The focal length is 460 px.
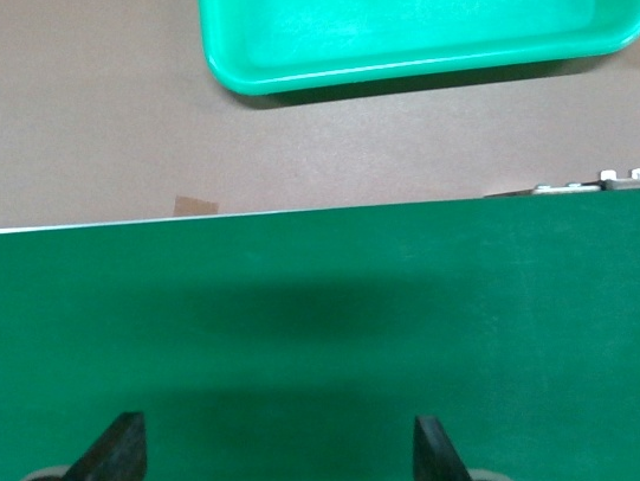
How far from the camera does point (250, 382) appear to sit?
9.30 inches

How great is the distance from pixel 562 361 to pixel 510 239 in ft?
0.220

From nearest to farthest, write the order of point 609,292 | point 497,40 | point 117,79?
point 609,292 < point 497,40 < point 117,79

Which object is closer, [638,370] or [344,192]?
[638,370]

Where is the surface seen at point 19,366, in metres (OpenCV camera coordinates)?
(-0.166, 0.069, 0.245)

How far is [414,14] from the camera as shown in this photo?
285mm

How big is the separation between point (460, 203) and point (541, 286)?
0.057 m

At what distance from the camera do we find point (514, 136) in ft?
0.943

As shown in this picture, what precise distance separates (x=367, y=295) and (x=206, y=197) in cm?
13.5

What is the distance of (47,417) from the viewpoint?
245 mm

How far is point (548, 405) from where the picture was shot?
0.227 metres

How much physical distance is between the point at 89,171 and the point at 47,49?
83 millimetres

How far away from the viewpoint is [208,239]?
23.3cm

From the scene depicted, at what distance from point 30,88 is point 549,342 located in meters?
0.353

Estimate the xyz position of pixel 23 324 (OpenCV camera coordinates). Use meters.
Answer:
(-0.162, 0.045, 0.243)

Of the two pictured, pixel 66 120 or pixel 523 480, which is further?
pixel 66 120

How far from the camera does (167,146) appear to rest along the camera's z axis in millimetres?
302

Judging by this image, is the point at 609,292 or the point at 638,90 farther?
the point at 638,90

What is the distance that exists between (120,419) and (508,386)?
0.596 ft

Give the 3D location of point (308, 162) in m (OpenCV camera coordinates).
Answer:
(-0.008, -0.050, 0.297)

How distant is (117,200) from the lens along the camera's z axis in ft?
1.007

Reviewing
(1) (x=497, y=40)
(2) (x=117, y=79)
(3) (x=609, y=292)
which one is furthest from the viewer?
(2) (x=117, y=79)

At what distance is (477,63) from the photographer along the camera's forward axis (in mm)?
263
